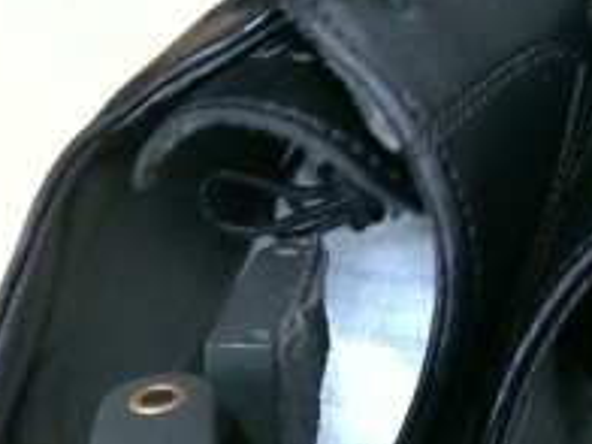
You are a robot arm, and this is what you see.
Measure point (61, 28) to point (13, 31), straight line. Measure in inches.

about 1.0 inches

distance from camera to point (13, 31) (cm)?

about 30.2 centimetres

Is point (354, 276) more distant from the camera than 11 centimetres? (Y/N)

Y

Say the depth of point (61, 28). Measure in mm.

about 289 millimetres

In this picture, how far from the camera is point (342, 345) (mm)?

about 181 millimetres

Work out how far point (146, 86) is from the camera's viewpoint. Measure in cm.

about 9.9 centimetres

